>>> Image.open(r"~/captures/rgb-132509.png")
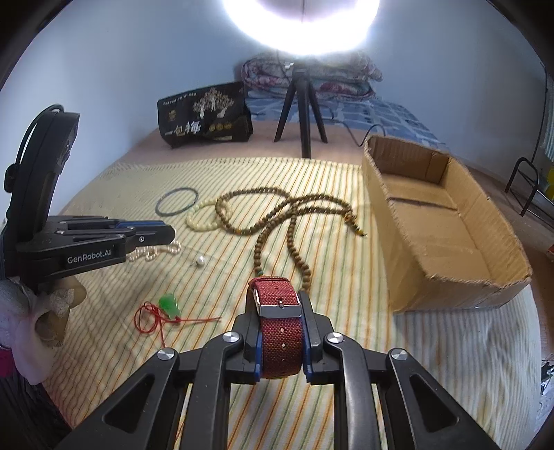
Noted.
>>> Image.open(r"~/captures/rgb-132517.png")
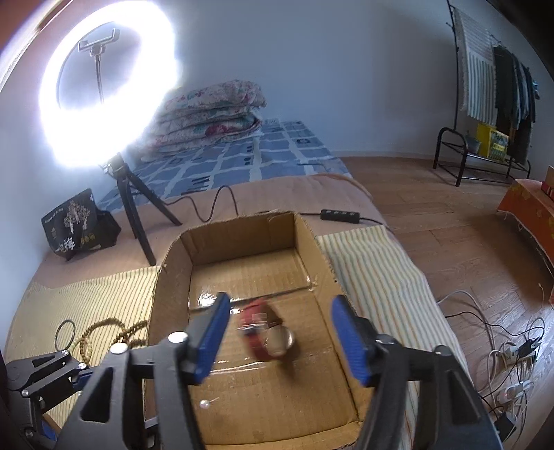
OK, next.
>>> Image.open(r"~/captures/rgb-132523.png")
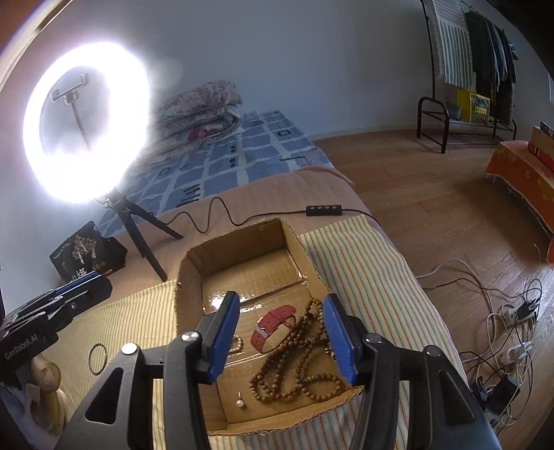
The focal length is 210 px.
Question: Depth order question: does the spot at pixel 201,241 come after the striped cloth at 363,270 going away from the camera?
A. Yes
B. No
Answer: A. Yes

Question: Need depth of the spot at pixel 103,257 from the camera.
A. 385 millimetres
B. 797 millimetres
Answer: A. 385 millimetres

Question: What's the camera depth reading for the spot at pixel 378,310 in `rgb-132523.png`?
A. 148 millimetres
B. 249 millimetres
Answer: B. 249 millimetres

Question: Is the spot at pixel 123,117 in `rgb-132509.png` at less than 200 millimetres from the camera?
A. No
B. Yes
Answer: A. No

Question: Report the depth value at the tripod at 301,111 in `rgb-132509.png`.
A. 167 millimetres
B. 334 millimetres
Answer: B. 334 millimetres

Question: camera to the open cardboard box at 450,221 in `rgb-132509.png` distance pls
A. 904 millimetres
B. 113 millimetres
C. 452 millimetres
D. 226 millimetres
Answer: D. 226 millimetres

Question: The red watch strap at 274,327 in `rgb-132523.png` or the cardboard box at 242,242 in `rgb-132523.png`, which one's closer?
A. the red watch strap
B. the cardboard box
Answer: A. the red watch strap

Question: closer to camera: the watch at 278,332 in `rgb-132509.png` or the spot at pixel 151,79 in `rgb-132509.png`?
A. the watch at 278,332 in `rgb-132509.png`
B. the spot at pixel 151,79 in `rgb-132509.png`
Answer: A. the watch at 278,332 in `rgb-132509.png`

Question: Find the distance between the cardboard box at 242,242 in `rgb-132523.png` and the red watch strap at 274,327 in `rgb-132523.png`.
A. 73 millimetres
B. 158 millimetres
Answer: B. 158 millimetres

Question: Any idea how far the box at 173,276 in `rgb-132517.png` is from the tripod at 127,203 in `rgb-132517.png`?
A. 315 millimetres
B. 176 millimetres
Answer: B. 176 millimetres

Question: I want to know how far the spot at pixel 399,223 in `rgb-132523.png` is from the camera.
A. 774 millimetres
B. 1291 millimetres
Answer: A. 774 millimetres

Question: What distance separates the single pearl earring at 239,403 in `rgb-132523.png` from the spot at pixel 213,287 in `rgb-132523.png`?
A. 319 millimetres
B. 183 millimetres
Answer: B. 183 millimetres

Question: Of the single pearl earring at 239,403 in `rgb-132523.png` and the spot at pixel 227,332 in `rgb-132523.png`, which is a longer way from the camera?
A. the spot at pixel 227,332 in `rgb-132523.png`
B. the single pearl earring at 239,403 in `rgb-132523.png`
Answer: B. the single pearl earring at 239,403 in `rgb-132523.png`

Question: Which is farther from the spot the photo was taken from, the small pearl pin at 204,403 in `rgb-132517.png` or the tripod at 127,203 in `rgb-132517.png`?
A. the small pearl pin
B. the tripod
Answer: B. the tripod

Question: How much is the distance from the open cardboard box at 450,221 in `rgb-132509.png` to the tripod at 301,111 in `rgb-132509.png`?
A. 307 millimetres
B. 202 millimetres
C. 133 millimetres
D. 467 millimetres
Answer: A. 307 millimetres

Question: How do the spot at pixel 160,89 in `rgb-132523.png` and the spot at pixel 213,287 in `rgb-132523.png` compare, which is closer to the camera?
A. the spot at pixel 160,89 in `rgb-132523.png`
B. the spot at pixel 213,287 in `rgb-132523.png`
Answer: B. the spot at pixel 213,287 in `rgb-132523.png`

